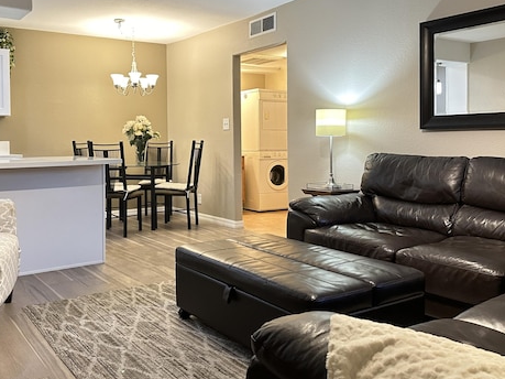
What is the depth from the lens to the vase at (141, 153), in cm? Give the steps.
Edges: (142, 139), (139, 164)
Real span parallel to the image plane ≈ 32.9 cm
Span in the image = √((142 - 139)² + (164 - 139)²) = 25 px
Focal length ≈ 480 px
Depth = focal length × real span / span in the image = 480 × 32.9 / 25 = 631.7 cm
